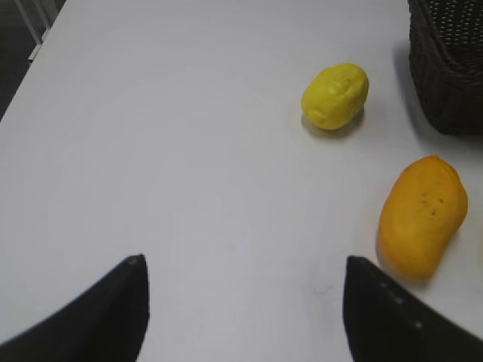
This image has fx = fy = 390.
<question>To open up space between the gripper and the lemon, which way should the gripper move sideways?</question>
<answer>left</answer>
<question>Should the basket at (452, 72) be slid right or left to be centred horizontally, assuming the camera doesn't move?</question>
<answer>left</answer>
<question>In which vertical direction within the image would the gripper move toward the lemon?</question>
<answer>up</answer>
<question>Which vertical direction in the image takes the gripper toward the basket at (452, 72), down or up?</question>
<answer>up</answer>
